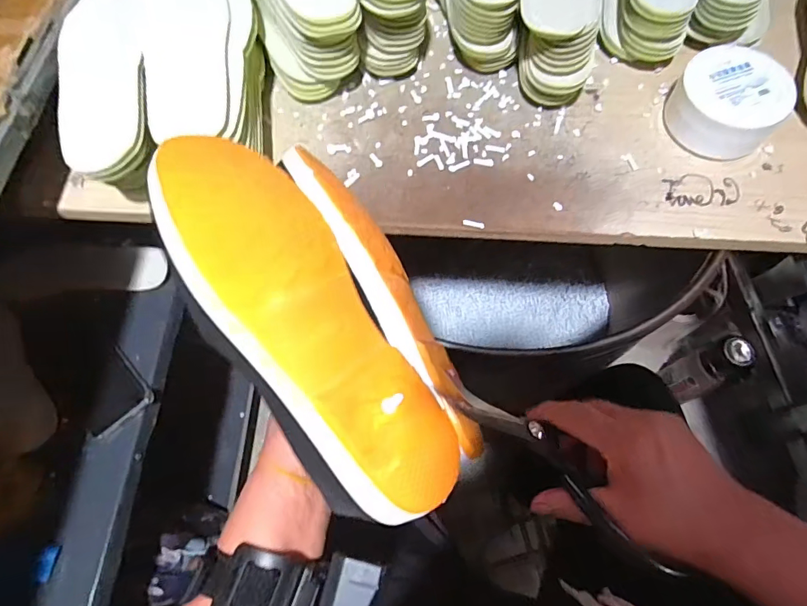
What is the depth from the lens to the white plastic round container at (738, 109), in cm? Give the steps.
Edges: (665, 102), (796, 102)
Physical size across the view ≈ 13.5 cm
Size in the image = 796 - 665 = 131 px
Focal length ≈ 450 px
Distance from the camera = focal length * physical size / size in the image = 450 * 13.5 / 131 = 46.4 cm
